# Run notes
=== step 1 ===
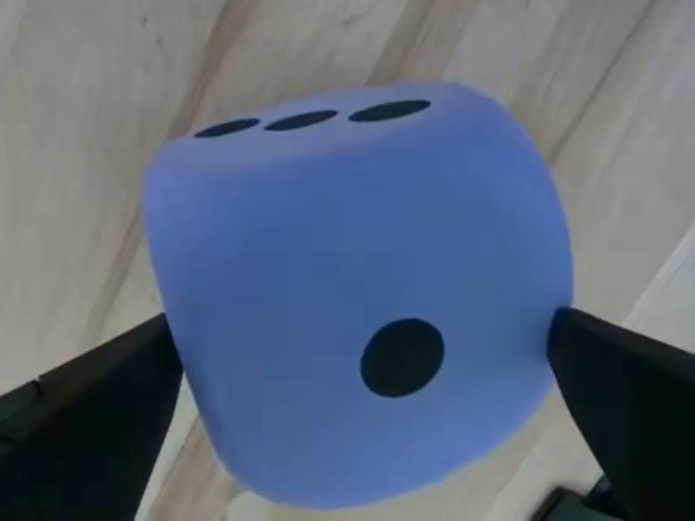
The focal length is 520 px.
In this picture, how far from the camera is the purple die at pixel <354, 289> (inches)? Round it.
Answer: 4 in
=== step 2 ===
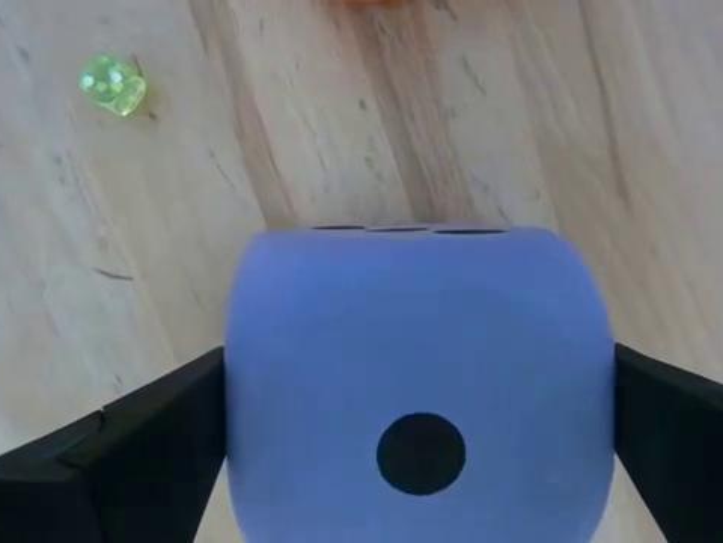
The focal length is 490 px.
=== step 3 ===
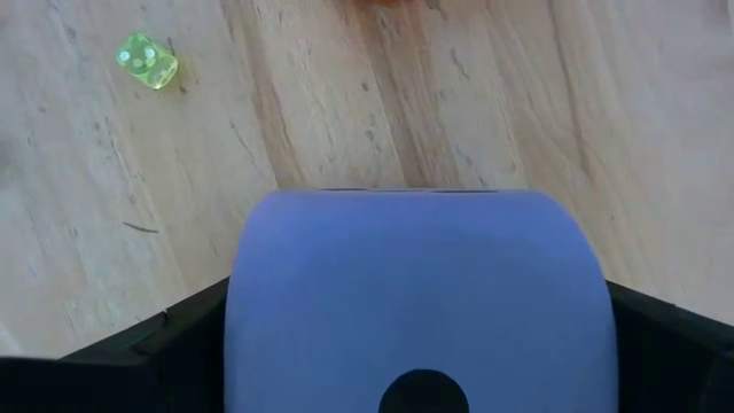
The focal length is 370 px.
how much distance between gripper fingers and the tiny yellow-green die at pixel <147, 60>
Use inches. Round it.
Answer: 4 in
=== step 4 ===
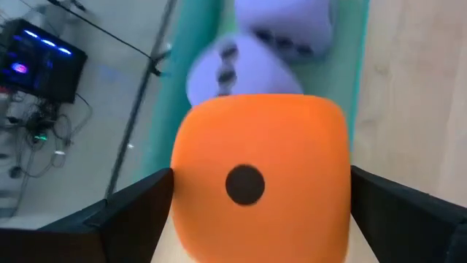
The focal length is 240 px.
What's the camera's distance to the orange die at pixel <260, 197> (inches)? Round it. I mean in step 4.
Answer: 4 in
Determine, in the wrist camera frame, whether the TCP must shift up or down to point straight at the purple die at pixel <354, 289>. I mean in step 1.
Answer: Up
